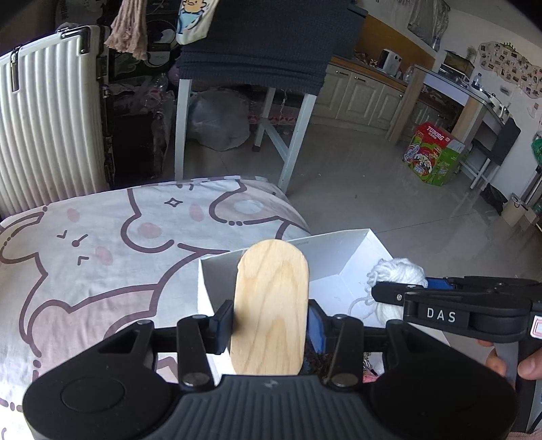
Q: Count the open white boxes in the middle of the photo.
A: One open white box.
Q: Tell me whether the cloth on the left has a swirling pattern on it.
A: Yes, the pale cloth on the left has a swirling pattern.
Q: What's the length of the vector from the point at column 239, row 80 to the oval wooden block seen at column 271, row 305? In centimetres, please.
A: 58.2 centimeters.
Q: What is the depth value of the dark-draped table seen at column 268, row 43? In centimetres, please.
A: 44.3 centimeters.
Q: Which is farther away in this picture, the oval wooden block seen at column 271, row 305 or the point at column 403, row 327?
A: The oval wooden block seen at column 271, row 305.
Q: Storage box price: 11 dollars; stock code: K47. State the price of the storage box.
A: The storage box costs 11 dollars.
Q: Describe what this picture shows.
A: A tan, oval-faced object with orange sides is held in front of an open white box, beside a table with a patterned cloth, while another black gripper holds something white and crumpled on the right.
Q: Range to the point at column 95, row 150? In centimetres, please.
A: 42.6 centimeters.
